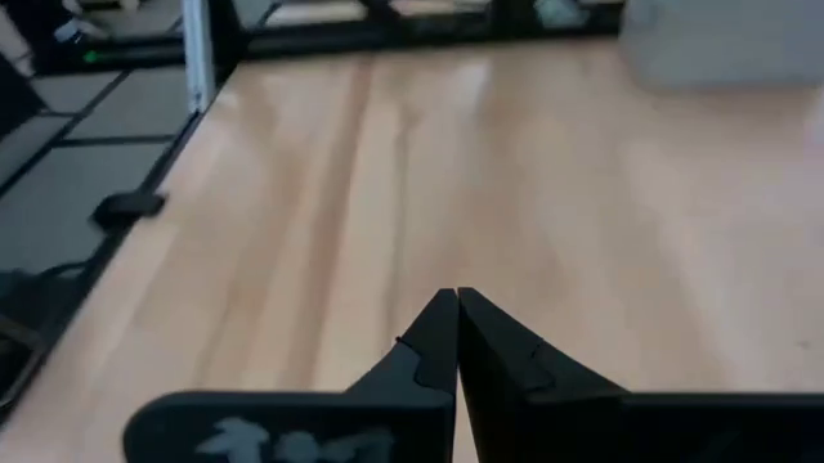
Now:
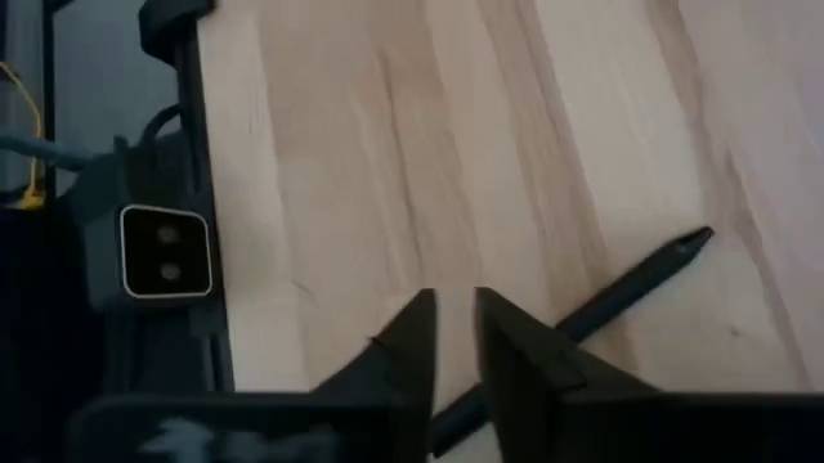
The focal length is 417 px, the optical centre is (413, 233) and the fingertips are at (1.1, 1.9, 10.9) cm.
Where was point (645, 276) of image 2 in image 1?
out of view
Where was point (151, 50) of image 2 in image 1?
[98, 219]
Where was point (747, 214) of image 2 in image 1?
out of view
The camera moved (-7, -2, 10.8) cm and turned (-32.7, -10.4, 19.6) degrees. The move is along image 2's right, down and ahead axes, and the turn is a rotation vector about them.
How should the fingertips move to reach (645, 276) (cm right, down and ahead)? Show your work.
In image 1: out of view, so can't triangulate
Depth ≈ 14.5 cm
Right of the camera = (x − centre x) × depth / focal length = (645 − 413) × 14.5 / 417 = 8.1 cm
Down from the camera = (y − centre y) × depth / focal length = (276 − 233) × 14.5 / 417 = 1.5 cm
Offset = (right, down, depth) − fingertips = (8.1, 1.5, 14.5) − (1.1, 1.9, 10.9) = (7.0, -0.4, 3.6) cm
Is that point where the fingertips would close? no
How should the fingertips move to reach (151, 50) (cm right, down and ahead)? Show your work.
In image 1: (98, 219)
Lens distortion: small, but the shift is too small to rely on once the turn is undone
Depth ≈ 25.8 cm
Right of the camera ≈ -16.5 cm
Down from the camera ≈ -11.5 cm
Offset = (right, down, depth) − fingertips = (-16.5, -11.5, 25.8) − (1.1, 1.9, 10.9) = (-17.6, -13.4, 14.9) cm
Is that point where the fingertips would close? no
